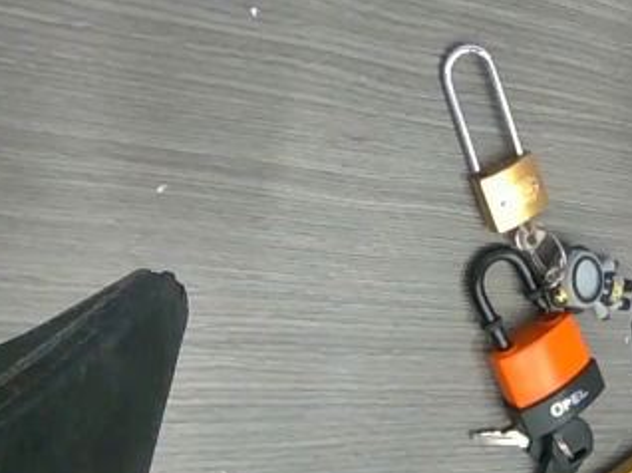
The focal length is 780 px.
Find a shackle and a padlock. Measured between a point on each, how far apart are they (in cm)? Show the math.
Shackle: at (464, 50), depth: about 32.7 cm
Padlock: at (511, 195), depth: about 33.5 cm
Difference across the image: about 6.4 cm
Depth difference = 33.5 - 32.7 = 0.8 cm
Total distance = sqrt(difference across the image^2 + depth difference^2) = sqrt(6.4^2 + 0.8^2) = 6.4 cm
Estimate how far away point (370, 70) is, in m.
0.311
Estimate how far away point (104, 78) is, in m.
0.267
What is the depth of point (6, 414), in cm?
8.4
